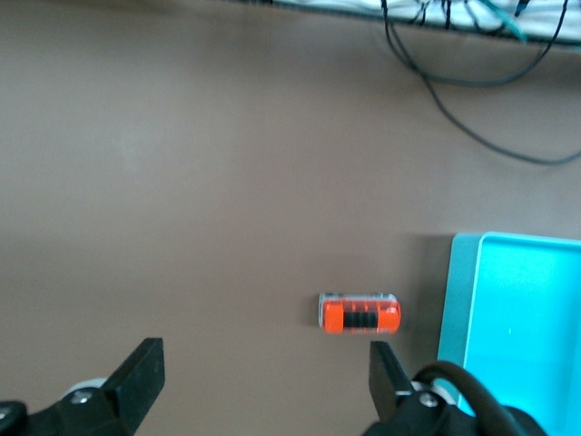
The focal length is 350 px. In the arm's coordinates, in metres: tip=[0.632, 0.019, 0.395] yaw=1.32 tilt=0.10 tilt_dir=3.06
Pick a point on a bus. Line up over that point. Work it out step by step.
Bus: at (359, 313)
Where the gripper would land: (288, 253)
Error right in the picture ≈ 0.105 m
Error up in the picture ≈ -0.085 m
Picture right, in the arm's axes = (cos(yaw), sin(yaw)) = (cos(1.32), sin(1.32)) = (0.248, 0.969)
Picture up, in the arm's axes = (-sin(yaw), cos(yaw)) = (-0.969, 0.248)
Move = error right × picture right + error up × picture up = 0.105 × (0.248, 0.969) + (-0.085) × (-0.969, 0.248) = (0.108, 0.081) m
New position = tip + move = (0.632, 0.019) + (0.108, 0.081) = (0.740, 0.100) m
Distance to move = √(0.108² + 0.081²) = 0.135 m
Lined up before the move (within 0.02 m)? 0.135 ≥ 0.02, so no
